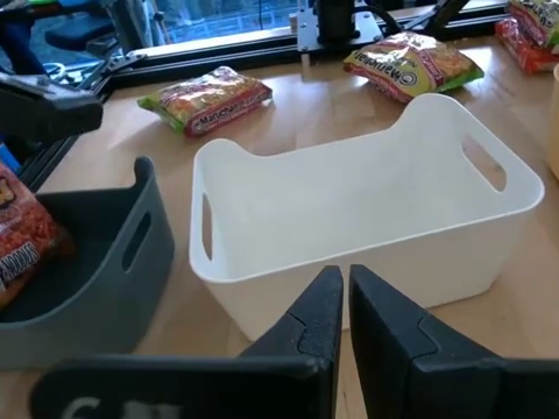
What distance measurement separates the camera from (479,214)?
25.3 centimetres

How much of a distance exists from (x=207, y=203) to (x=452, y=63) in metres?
0.34

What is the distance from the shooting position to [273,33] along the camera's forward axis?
2.150ft

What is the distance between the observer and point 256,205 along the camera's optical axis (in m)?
0.31

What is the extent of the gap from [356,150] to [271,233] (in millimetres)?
96

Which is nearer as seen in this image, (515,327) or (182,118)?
(515,327)

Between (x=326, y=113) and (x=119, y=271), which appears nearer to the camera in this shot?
(x=119, y=271)

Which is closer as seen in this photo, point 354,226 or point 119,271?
point 119,271

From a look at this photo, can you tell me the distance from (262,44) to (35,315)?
497 millimetres

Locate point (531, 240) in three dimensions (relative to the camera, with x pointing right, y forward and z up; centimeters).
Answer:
(18.6, 26.3, -2.3)

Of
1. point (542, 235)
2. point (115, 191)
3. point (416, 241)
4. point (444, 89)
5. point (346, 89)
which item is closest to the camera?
point (416, 241)

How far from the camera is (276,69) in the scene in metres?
0.58

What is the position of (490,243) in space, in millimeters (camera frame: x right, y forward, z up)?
(115, 196, -19)

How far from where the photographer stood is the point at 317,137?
414 mm

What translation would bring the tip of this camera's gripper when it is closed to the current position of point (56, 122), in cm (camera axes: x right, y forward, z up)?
(-12.4, 7.9, 6.2)

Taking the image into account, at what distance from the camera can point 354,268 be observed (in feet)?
0.34

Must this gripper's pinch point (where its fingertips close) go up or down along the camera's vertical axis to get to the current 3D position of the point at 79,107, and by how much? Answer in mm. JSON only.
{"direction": "up", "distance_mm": 72}

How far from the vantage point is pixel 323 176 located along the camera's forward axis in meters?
0.31

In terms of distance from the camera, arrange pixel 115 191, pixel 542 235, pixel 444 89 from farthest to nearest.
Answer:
pixel 444 89 > pixel 115 191 > pixel 542 235

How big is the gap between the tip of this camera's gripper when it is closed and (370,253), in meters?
0.08

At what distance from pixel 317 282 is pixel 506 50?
1.812 ft

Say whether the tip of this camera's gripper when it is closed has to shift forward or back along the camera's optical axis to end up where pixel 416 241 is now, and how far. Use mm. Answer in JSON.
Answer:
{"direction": "forward", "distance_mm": 75}

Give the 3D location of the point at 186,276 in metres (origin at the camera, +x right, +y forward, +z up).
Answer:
(-0.071, 0.299, -0.052)

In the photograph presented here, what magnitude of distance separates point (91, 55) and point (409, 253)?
344.7 centimetres

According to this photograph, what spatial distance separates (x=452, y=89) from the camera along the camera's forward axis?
0.44m

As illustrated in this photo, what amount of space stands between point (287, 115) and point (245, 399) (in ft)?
1.47

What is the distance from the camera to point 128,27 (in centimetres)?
196.4
